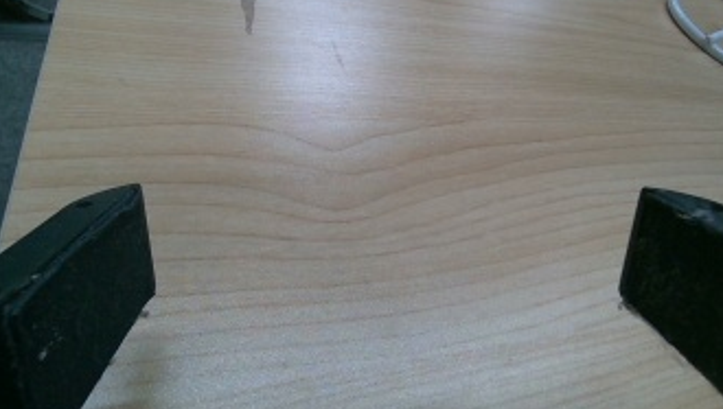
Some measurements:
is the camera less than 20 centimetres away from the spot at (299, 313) yes
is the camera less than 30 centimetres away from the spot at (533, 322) yes
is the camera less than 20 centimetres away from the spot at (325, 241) yes
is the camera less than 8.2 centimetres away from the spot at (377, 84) no
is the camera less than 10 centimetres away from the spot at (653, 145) no
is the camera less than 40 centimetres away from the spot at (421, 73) yes
